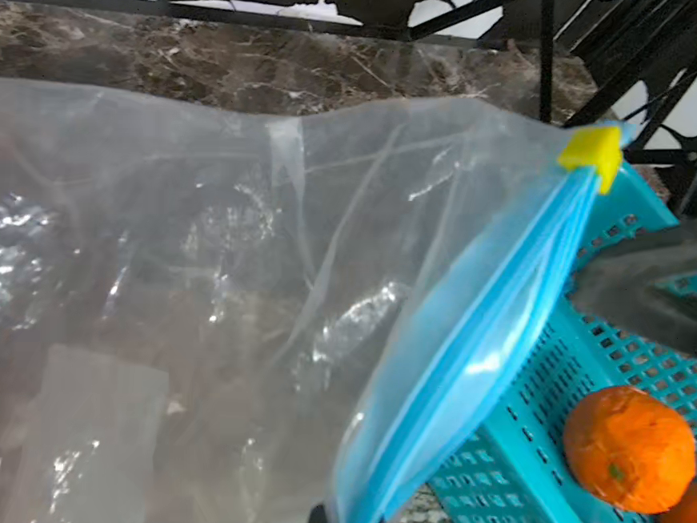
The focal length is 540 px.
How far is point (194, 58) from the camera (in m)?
0.385
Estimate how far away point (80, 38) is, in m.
0.345
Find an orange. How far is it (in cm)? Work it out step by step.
Location: (628, 441)
Edge pixels: (600, 498), (658, 401)
Size in pixels = √((658 − 600)² + (498 − 401)²) = 113 px
Actual size ≈ 6.6 cm
Distance = focal length × actual size / size in pixels = 540 × 6.6 / 113 = 31.5 cm
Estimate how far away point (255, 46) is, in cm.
42.4
